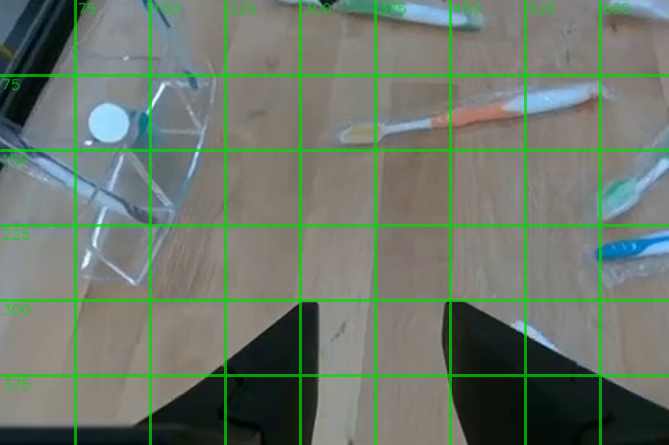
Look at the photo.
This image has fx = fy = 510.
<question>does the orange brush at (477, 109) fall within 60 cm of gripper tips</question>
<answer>yes</answer>
